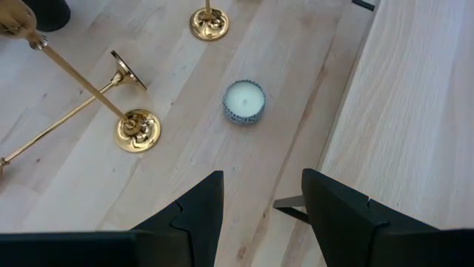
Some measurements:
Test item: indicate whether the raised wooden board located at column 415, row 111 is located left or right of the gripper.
right
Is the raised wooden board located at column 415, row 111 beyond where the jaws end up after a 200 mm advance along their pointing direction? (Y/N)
N
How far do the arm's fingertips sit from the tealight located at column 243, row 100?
245 mm
